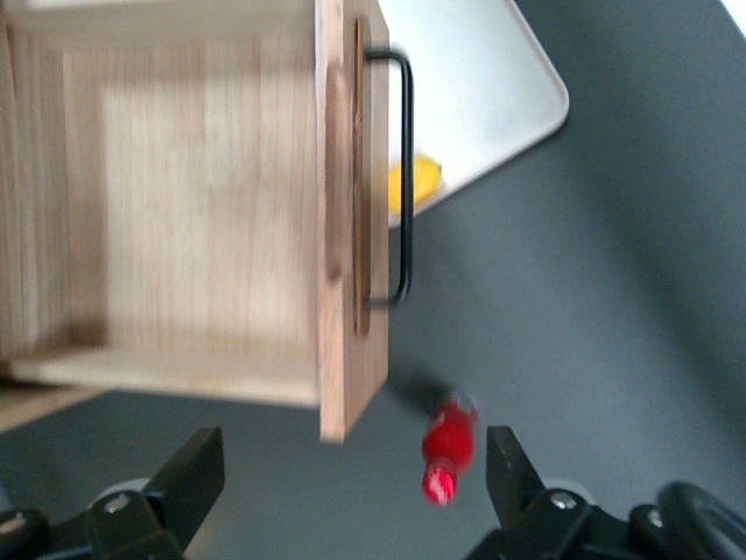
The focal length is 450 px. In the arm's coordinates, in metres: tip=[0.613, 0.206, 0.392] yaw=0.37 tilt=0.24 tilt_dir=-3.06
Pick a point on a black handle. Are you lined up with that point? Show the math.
Black handle: at (374, 55)
Going straight down, the gripper lands at: (447, 302)
Gap right in the picture ≈ -0.019 m
Gap up in the picture ≈ 0.181 m
Picture right, in the arm's axes = (cos(yaw), sin(yaw)) = (cos(0.37), sin(0.37)) = (0.932, 0.362)
Picture up, in the arm's axes = (-sin(yaw), cos(yaw)) = (-0.362, 0.932)
Move = gap right · picture right + gap up · picture up = -0.019 · (0.932, 0.362) + 0.181 · (-0.362, 0.932) = (-0.083, 0.162) m
New position = tip + move = (0.613, 0.206) + (-0.083, 0.162) = (0.530, 0.368) m
Length of the move = √((-0.083)² + 0.162²) = 0.182 m
Lined up (within 0.02 m)? 0.182 ≥ 0.02, so no
